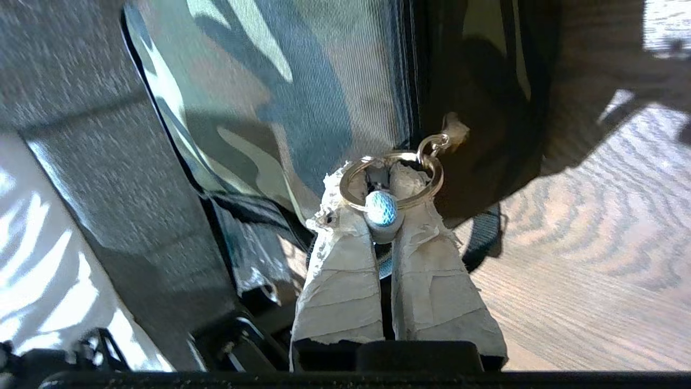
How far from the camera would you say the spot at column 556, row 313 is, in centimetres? 32.4
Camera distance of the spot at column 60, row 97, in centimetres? 55.1
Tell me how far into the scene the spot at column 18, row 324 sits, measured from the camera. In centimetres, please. 60.7
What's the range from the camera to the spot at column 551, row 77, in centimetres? 24.4
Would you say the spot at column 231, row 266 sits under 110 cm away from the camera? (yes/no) Yes
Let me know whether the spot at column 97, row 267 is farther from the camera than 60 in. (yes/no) No
